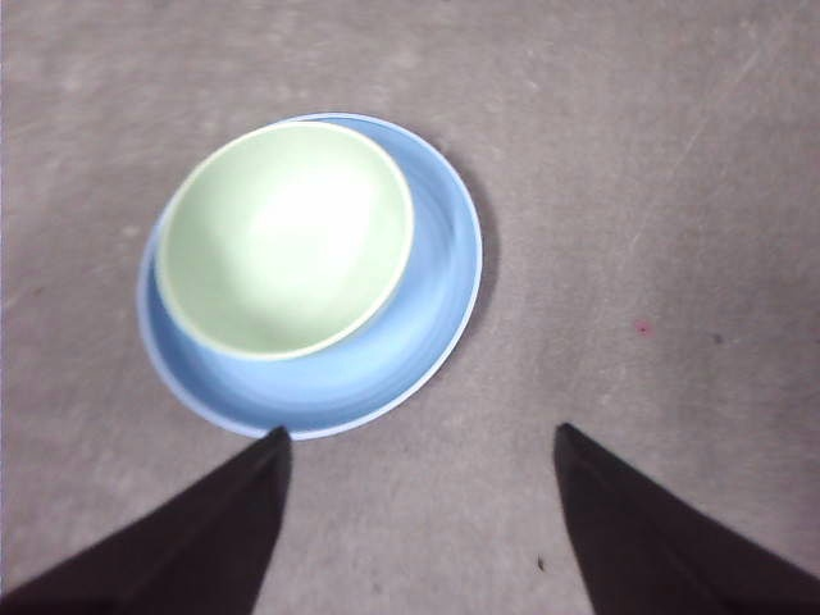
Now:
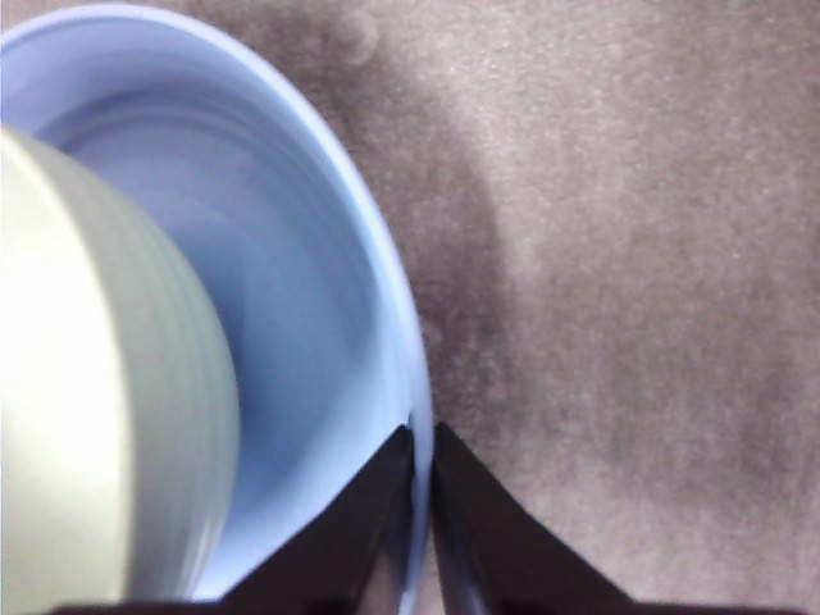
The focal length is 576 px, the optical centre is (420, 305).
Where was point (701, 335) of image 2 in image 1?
[560, 259]
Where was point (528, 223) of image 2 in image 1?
[502, 218]
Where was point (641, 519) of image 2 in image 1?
[535, 320]
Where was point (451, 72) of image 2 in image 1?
[477, 163]
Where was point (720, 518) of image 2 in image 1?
[562, 319]
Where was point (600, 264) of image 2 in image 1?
[527, 234]
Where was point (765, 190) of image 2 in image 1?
[583, 216]
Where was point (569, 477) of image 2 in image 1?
[510, 306]
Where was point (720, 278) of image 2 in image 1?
[567, 242]
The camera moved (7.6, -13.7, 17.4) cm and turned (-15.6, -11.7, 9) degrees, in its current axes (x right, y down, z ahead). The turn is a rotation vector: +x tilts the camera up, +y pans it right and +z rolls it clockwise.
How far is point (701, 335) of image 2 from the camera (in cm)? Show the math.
In image 1: (560, 259)
Lens distortion: small
Without the rotation = (560, 259) rotated by (15.6, 11.7, -9) degrees = (684, 48)
Parallax in y = 48 - 335 = -287 px
Pixels from centre = 48 - 305 = -257 px
Depth = (focal length * move down - pixels from centre * move ahead) / parallax = (576 * (-13.7) - (-257) * 17.4) / (-287) = (-7891.2 - (-4471.8)) / (-287) = -3419.4 / (-287) = 11.9 cm
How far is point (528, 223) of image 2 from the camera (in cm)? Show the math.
In image 1: (502, 218)
Lens distortion: small
Without the rotation = (502, 218) rotated by (15.6, 11.7, -9) degrees = (610, 13)
Parallax in y = 13 - 223 = -210 px
Pixels from centre = 13 - 305 = -292 px
Depth = (focal length * move down - pixels from centre * move ahead) / parallax = (576 * (-13.7) - (-292) * 17.4) / (-210) = (-7891.2 - (-5080.8)) / (-210) = -2810.4 / (-210) = 13.4 cm
